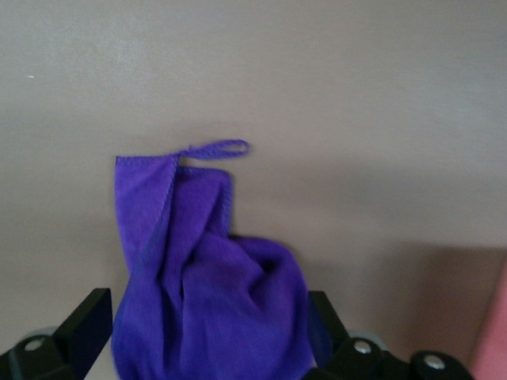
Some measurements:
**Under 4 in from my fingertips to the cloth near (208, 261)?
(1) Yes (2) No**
(1) Yes

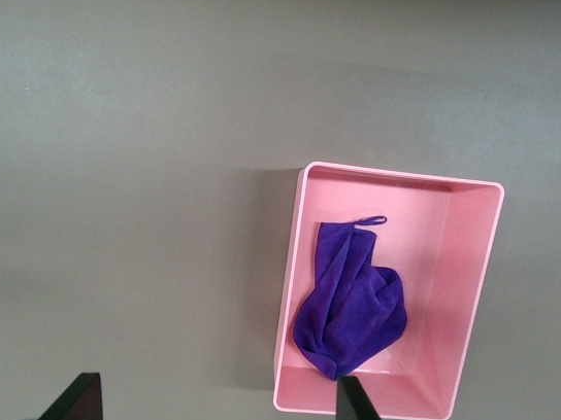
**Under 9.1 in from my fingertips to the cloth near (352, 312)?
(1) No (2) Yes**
(1) No

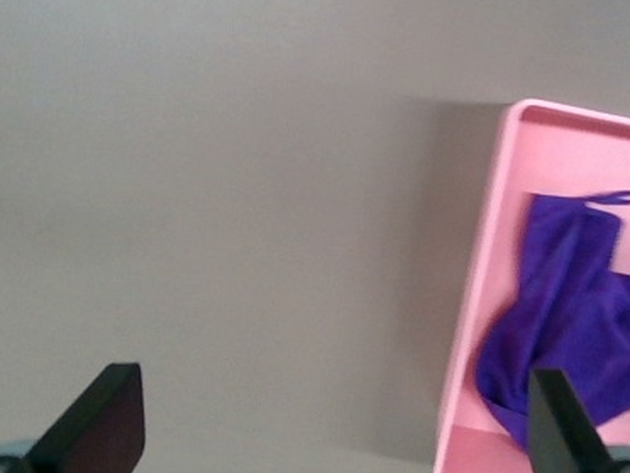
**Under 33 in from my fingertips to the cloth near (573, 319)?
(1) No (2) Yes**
(2) Yes

